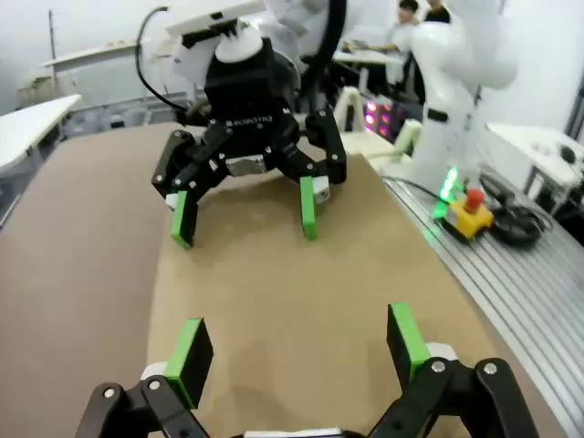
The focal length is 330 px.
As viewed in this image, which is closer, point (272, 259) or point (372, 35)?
point (272, 259)

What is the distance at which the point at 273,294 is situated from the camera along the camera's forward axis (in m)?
0.21

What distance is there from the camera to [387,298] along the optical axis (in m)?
0.19

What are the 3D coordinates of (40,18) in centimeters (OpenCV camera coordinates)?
(-276.0, -224.2, 231.8)

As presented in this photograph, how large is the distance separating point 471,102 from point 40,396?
83.1cm

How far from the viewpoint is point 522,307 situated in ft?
1.58

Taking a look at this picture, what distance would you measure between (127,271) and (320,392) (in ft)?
0.87

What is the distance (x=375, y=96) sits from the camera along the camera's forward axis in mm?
2474

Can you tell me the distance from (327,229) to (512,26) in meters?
2.64

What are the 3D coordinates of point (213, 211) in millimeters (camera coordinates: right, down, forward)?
(-68, -11, 278)

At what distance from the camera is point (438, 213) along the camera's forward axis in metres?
0.68

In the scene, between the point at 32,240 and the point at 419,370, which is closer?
the point at 419,370

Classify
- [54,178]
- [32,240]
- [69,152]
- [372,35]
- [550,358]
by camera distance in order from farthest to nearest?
[372,35] → [69,152] → [54,178] → [550,358] → [32,240]

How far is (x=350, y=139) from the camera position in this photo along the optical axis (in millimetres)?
1162

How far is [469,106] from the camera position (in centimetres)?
60.0

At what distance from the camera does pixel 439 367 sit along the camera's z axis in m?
0.09

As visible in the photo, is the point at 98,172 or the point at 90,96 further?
the point at 90,96

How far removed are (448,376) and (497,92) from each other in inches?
109.10

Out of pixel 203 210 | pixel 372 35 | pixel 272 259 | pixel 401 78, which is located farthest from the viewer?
pixel 401 78

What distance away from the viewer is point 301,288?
20.9cm

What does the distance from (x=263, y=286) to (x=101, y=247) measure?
25.6 cm

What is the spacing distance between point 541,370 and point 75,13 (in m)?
4.23

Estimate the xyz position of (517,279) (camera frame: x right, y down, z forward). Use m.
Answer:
(0.438, 0.109, 0.538)
